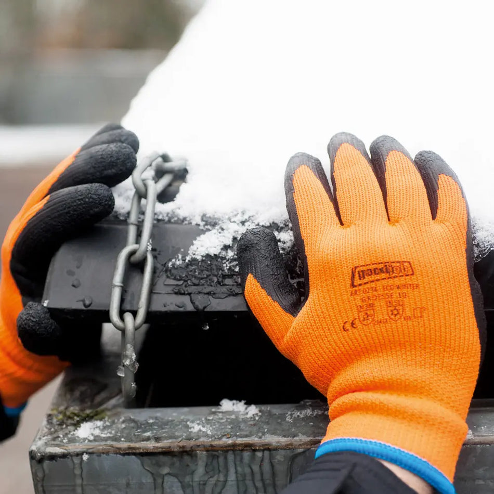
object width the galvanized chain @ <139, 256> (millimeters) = 22
